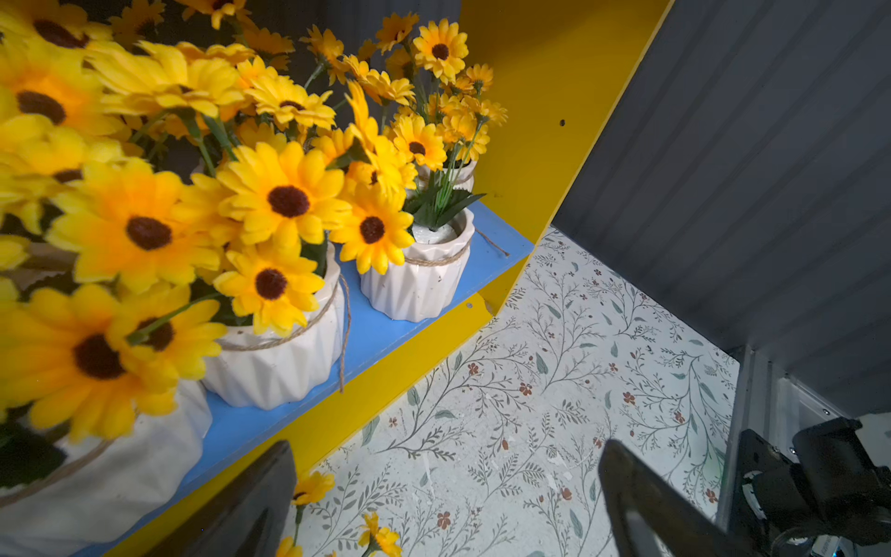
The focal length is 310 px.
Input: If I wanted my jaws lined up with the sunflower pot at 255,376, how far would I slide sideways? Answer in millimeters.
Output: About 102 mm to the left, I think.
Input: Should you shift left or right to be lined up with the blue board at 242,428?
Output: From what I can see, left.
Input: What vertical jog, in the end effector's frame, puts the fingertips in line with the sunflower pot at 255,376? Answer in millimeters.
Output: Move 31 mm down.
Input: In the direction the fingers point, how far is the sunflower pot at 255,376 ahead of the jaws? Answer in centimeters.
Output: Still 6.5 cm.
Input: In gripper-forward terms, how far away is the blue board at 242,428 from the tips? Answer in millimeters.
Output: The blue board at 242,428 is 68 mm ahead.
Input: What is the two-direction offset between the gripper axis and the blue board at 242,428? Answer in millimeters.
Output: Go 123 mm to the left and 73 mm down.
